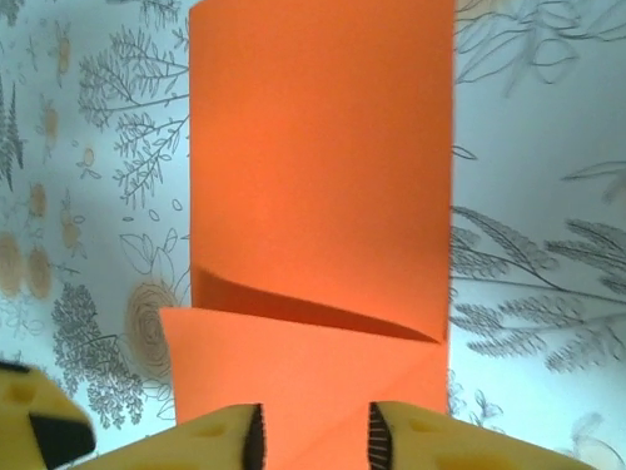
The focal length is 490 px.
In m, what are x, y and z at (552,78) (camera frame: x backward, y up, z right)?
(-0.109, 0.035, 0.054)

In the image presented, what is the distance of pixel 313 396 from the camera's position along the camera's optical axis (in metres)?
0.150

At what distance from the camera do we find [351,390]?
0.143m

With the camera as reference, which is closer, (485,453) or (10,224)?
(485,453)

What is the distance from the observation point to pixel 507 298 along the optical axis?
11.7 centimetres

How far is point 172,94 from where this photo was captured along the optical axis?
0.190 m

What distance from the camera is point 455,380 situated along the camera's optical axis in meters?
0.126

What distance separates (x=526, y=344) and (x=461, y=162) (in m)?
0.047

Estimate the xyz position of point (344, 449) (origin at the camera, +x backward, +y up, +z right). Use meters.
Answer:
(-0.144, -0.064, 0.009)

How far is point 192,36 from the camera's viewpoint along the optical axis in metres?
0.176

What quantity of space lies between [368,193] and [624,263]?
0.210 ft

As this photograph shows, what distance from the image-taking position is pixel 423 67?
0.418 ft

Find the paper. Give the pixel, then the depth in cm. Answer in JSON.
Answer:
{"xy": [321, 141], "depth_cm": 14.5}

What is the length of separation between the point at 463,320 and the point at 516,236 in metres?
0.025

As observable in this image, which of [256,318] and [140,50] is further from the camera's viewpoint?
[140,50]

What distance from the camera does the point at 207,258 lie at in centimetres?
18.1

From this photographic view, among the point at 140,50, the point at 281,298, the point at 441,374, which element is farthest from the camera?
the point at 140,50

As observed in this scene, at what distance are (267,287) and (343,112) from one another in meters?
0.062
